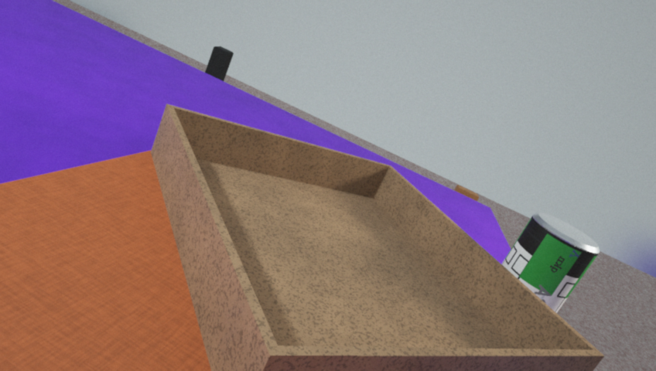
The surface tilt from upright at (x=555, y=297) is 0 deg.
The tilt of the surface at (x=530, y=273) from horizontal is 90 deg.
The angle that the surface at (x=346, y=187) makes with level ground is 89 deg.
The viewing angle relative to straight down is 71 deg.
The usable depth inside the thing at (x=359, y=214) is 0.050 m.
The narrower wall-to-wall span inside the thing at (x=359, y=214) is 0.295 m.
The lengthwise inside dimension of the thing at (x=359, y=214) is 0.336 m.
